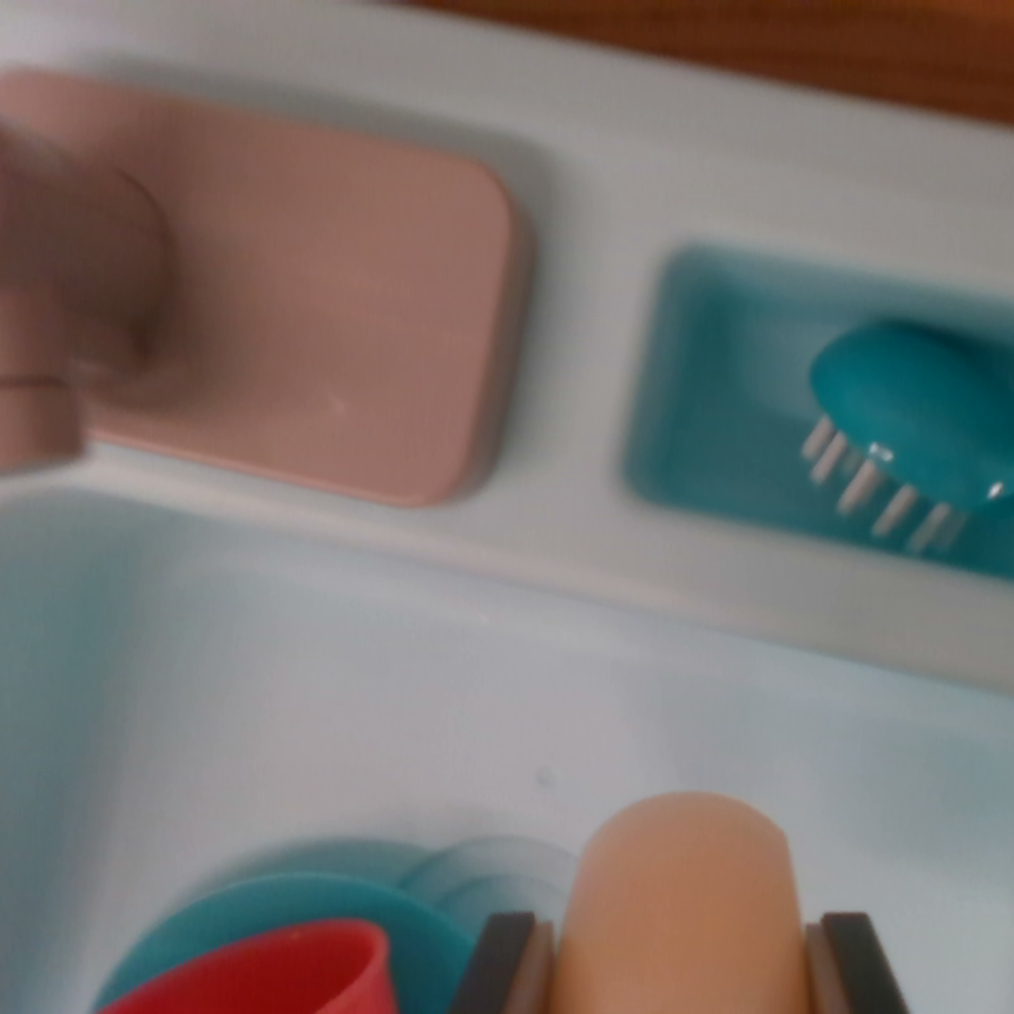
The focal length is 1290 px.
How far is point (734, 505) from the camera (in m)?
0.215
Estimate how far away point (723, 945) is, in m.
0.131
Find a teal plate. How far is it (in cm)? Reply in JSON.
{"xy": [425, 958], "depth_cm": 24.2}
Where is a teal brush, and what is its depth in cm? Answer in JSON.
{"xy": [928, 434], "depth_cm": 19.9}
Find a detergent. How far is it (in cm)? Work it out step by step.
Location: (685, 909)
Opposite edges: (571, 903), (797, 903)
Size in the image = 797 - 571 = 226 px
Actual size ≈ 2.5 cm
Depth = focal length × actual size / size in the image = 1290 × 2.5 / 226 = 14.3 cm
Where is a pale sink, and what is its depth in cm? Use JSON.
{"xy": [886, 782], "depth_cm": 25.4}
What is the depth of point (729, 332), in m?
0.226
